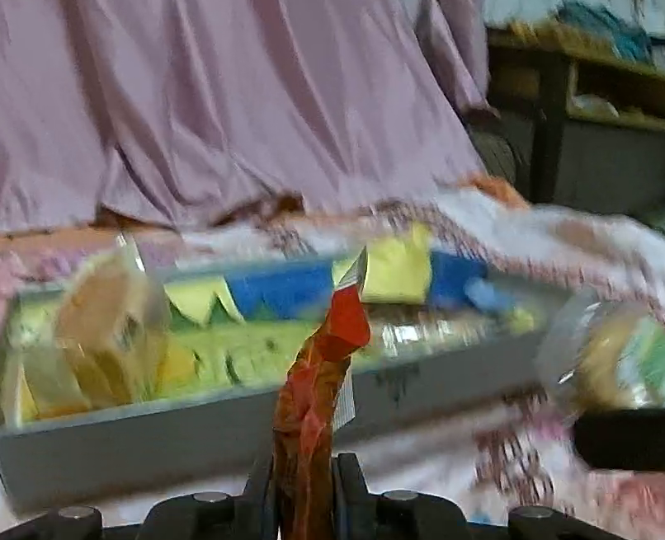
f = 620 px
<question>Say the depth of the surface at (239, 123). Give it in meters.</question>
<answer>roughly 0.965 meters</answer>
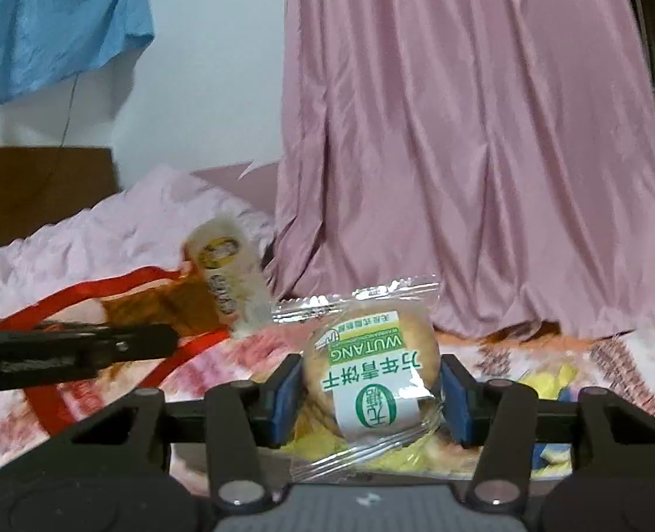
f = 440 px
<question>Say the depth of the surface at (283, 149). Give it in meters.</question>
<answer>roughly 1.228 meters</answer>
